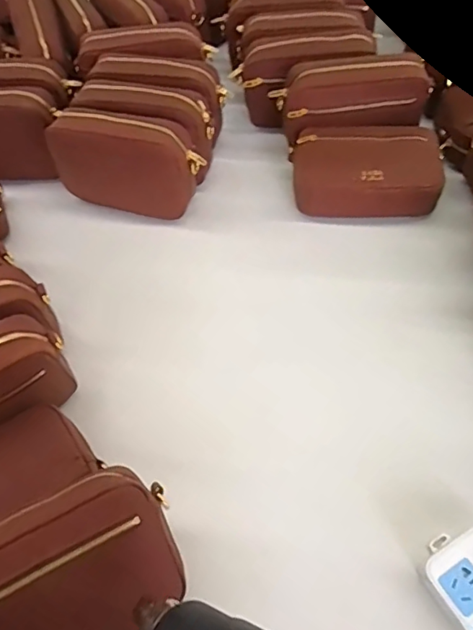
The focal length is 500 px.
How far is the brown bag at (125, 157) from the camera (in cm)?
69.1
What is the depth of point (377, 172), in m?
0.65
